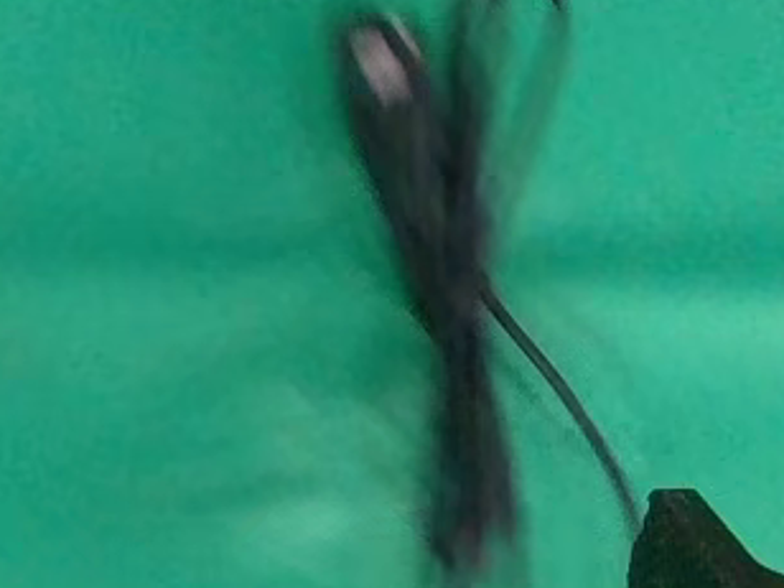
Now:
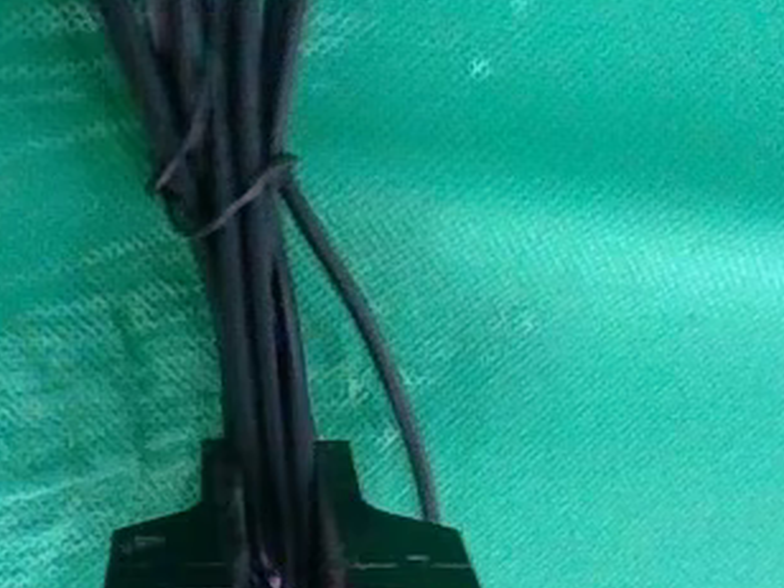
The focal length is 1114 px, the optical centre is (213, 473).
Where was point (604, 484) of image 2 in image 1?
[779, 487]
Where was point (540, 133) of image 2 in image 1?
[701, 254]
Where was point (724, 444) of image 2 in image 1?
out of view
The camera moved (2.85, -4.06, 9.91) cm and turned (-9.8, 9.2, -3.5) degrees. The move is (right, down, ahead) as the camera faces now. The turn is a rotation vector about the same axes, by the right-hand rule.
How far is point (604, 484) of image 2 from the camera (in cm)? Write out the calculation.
Same point in image 1: (779, 487)
Lens distortion: small
Corrected for the turn = (779, 487) rotated by (9.8, -9.2, 3.5) degrees = (577, 328)
Shift in y = 328 - 484 = -156 px
Pixels from centre = 328 - 473 = -145 px
Depth = (focal length · move down - pixels from centre · move ahead) / shift = (1114 · (-4.06) - (-145) · 9.91) / (-156) = (-4522.84 - (-1436.95)) / (-156) = -3085.89 / (-156) = 19.8 cm
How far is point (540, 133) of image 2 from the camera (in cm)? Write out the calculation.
Same point in image 1: (701, 254)
Lens distortion: small
Corrected for the turn = (701, 254) rotated by (9.8, -9.2, 3.5) degrees = (535, 91)
Shift in y = 91 - 133 = -42 px
Pixels from centre = 91 - 473 = -382 px
Depth = (focal length · move down - pixels from centre · move ahead) / shift = (1114 · (-4.06) - (-382) · 9.91) / (-42) = (-4522.84 - (-3785.62)) / (-42) = -737.22 / (-42) = 17.6 cm
